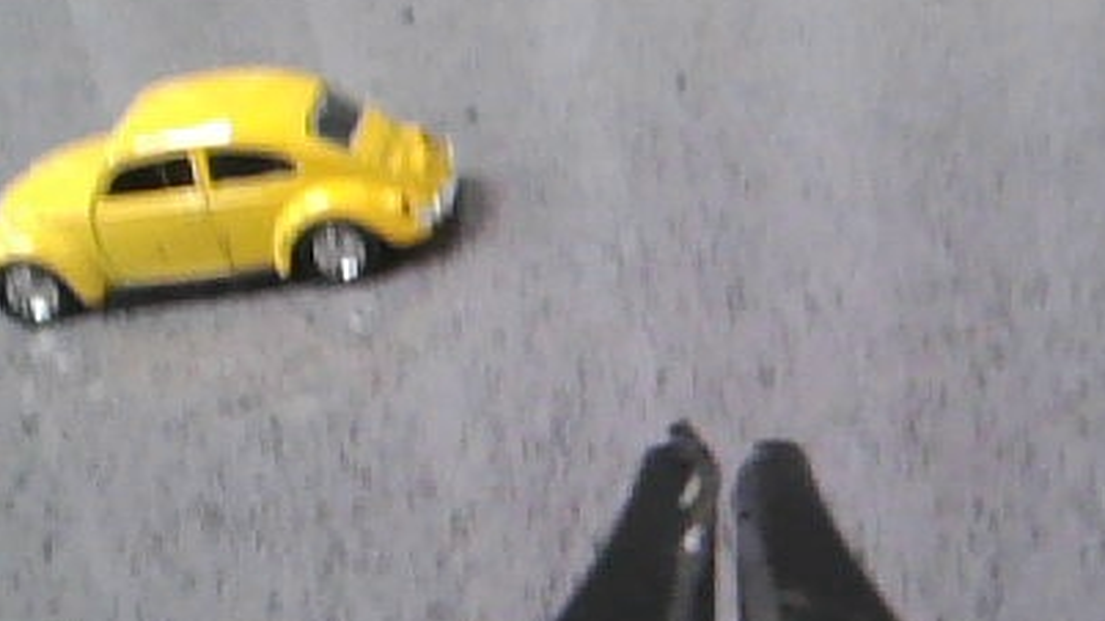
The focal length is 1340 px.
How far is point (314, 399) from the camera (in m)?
0.270
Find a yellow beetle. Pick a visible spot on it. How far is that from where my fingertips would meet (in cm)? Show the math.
Where the fingertips would meet: pixel (719, 536), depth ≈ 11.7 cm
Yellow beetle: pixel (240, 171), depth ≈ 30.0 cm
Forward = object depth - fingertip depth = 30.0 - 11.7 = 18.3 cm
Right of the fingertips ≈ -10.5 cm
Down from the fingertips ≈ -3.2 cm
Straight-line distance = sqrt(forward^2 + right^2 + down^2) = sqrt(18.3^2 + (-10.5)^2 + (-3.2)^2) = 21.3 cm
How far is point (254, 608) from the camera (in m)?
0.219
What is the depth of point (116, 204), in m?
0.302
